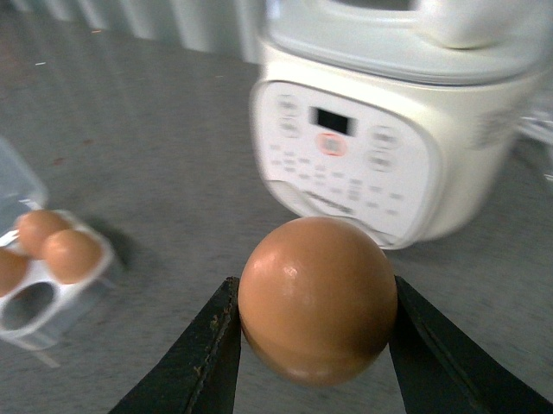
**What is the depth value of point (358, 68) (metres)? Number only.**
0.197

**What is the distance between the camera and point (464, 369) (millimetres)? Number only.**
65

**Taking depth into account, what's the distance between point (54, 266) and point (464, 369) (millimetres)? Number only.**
304

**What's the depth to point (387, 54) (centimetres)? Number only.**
19.1

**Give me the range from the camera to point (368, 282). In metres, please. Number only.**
0.080

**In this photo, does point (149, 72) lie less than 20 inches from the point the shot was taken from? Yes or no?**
no

